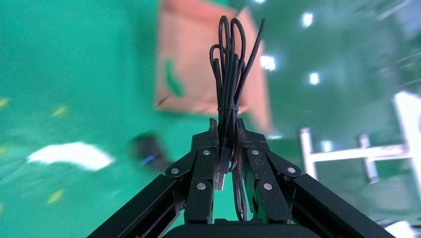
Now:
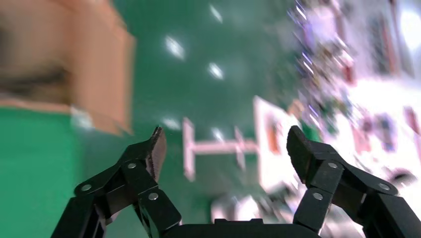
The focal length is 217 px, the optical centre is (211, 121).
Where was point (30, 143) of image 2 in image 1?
hidden
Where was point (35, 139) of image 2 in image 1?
hidden
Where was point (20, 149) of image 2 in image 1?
hidden
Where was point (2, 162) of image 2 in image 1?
hidden
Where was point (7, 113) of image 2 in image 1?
[186, 118]
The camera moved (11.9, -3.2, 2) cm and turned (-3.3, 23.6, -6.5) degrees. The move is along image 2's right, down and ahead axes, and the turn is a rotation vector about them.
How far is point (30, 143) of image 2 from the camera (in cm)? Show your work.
Match in image 1: hidden, so can't triangulate
Depth ≈ 36.7 cm
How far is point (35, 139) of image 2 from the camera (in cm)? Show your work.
Match in image 1: hidden, so can't triangulate
Depth ≈ 37.4 cm
